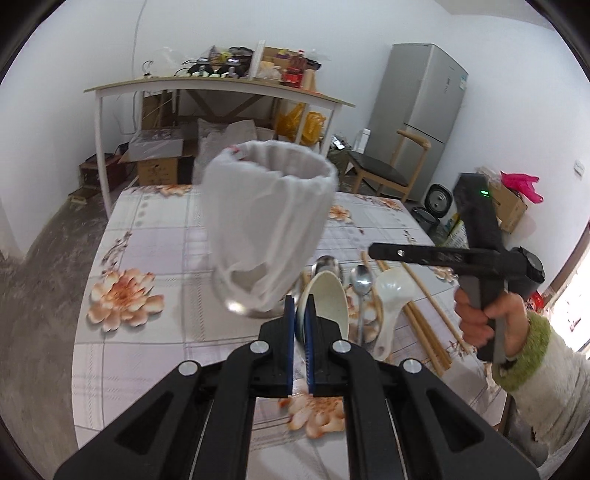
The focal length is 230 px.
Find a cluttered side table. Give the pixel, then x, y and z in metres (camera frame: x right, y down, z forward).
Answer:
(221, 88), at (-0.290, -0.626, 0.693)

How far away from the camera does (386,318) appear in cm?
28.6

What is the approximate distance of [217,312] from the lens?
0.240 meters

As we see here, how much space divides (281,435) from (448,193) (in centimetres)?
190.9

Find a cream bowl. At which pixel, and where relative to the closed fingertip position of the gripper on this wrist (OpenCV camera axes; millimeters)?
(328,302), offset (24, 4, 27)

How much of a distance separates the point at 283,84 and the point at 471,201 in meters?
1.287

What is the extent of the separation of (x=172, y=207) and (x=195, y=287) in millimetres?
184

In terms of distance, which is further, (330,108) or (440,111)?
(440,111)

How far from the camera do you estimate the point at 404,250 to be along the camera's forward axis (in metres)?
0.212

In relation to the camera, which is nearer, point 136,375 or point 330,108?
point 136,375

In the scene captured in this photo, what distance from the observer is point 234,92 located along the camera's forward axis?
151.3cm

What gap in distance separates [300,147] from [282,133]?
1.648 m

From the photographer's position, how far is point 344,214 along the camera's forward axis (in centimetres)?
49.1

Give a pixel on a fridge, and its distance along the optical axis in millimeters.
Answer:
(420,110), 1476 millimeters

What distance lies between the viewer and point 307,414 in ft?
0.567

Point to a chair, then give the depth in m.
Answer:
[383,170], 1.235 m

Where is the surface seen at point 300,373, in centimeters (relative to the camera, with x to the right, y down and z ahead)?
(0.5, 12.7, 20.7)

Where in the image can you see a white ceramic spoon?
(391,295)

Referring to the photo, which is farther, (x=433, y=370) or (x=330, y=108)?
(x=330, y=108)

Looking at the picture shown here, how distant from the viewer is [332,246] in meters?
0.390

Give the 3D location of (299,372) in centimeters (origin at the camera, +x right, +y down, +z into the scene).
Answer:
(0.4, 12.6, 20.8)

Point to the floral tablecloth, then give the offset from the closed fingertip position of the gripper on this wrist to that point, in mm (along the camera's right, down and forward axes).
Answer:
(155, 236), offset (-216, -54, 170)

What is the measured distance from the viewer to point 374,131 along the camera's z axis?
1.994 metres
